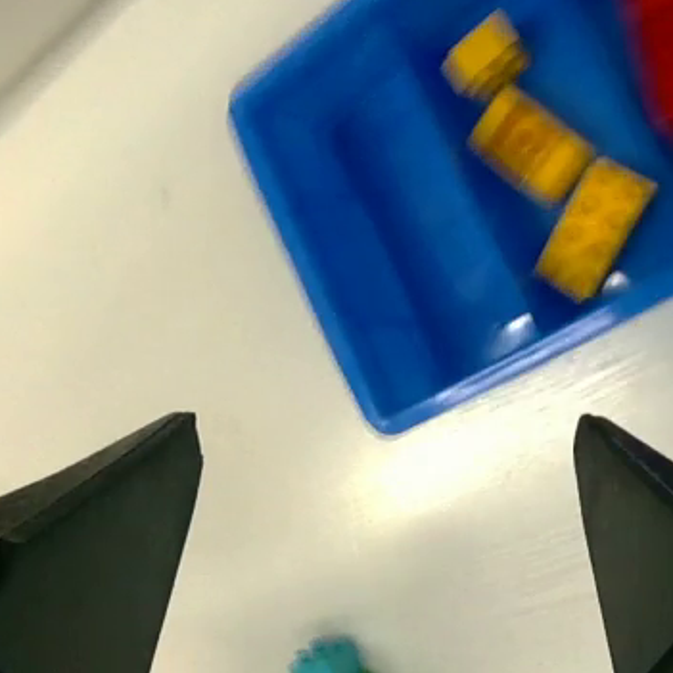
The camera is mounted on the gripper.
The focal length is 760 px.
[request] If the image were rotated by two quarter turns, would the yellow brick at (x=518, y=137) sit on the right or left?
[reply] left
[request] Suppose a sheet of paper hides the photo's right half. Would most of the yellow brick at (x=518, y=137) be hidden?
[reply] yes
